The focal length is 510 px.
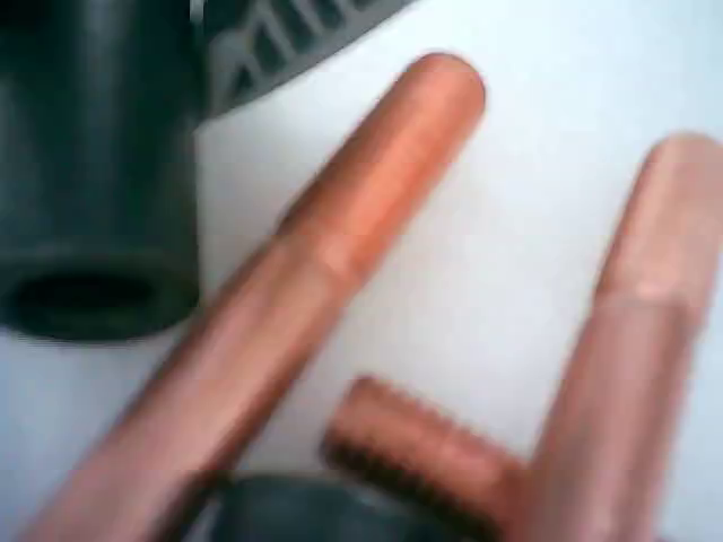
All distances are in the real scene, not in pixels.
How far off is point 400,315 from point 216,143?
0.065m

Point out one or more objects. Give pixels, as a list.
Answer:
- black sleeve (97, 213)

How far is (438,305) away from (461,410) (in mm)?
36

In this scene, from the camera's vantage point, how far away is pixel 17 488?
0.509ft

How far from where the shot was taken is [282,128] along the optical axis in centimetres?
12.0

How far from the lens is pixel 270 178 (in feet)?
0.407

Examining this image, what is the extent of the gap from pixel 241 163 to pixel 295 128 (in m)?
0.015

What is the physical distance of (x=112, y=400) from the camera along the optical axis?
145 mm

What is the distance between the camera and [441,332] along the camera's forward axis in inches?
5.69

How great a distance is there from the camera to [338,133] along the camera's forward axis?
0.397 ft

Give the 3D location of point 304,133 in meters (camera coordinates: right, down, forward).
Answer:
(-0.012, -0.030, 0.121)

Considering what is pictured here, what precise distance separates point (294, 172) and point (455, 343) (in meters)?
0.066

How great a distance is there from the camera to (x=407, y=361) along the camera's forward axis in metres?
0.147

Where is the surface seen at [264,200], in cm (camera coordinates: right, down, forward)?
(-2.2, -1.5, 12.6)

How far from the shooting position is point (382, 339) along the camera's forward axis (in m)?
0.144
